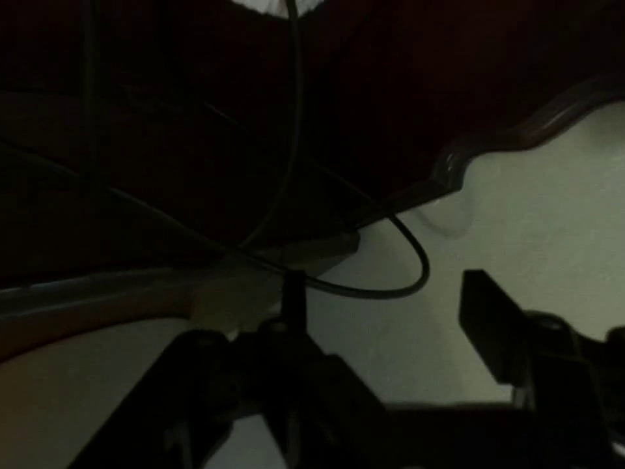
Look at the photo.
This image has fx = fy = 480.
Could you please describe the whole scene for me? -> This is a dimly lit view of dark, reddish-brown furniture with a curvy edge, next to a pale surface. Thin dark cabling hangs and loops in front of it. The black jaws of a gripper reach in from the bottom of the photo.
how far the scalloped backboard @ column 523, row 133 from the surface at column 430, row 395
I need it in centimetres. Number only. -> 18.6
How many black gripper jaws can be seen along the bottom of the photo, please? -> Two gripper jaws.
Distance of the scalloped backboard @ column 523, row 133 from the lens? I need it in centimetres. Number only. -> 25.2
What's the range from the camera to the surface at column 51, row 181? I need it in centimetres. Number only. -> 24.4
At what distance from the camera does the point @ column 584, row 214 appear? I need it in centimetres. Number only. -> 24.7
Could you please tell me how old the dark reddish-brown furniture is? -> Sorry, the photo can't show its age.
